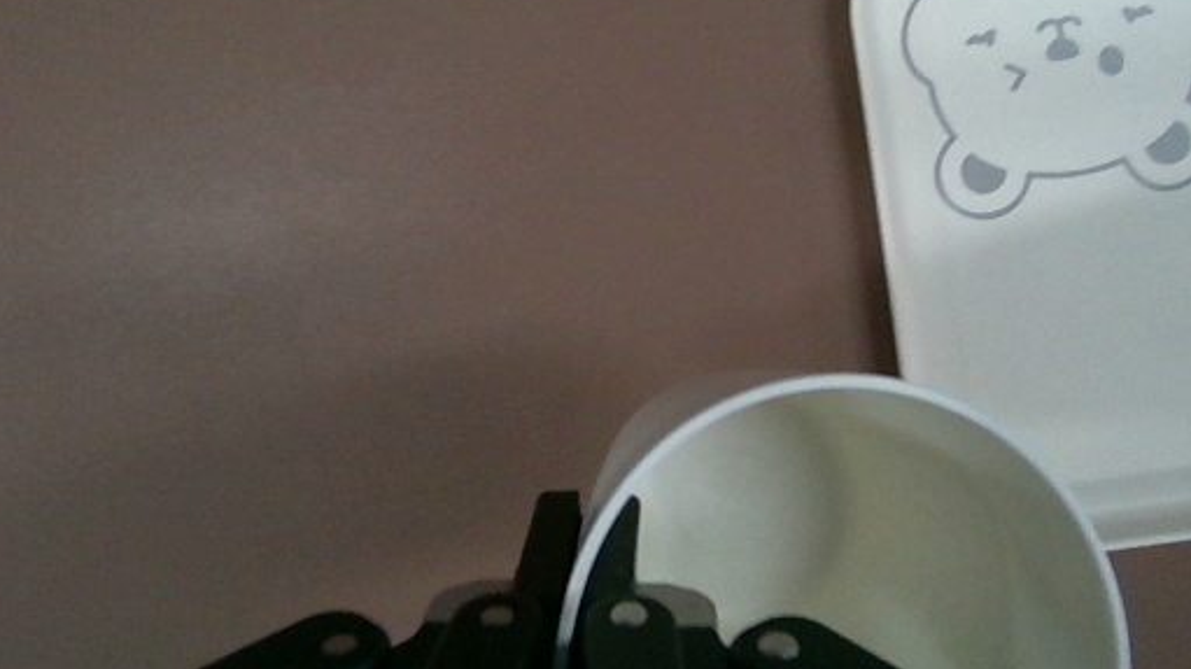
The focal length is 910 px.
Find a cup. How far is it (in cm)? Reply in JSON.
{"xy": [858, 504], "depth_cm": 19.1}
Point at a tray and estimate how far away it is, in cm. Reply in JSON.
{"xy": [1117, 68], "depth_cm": 29.8}
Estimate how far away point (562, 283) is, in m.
0.32
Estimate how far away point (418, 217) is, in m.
0.32
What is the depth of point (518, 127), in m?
0.31
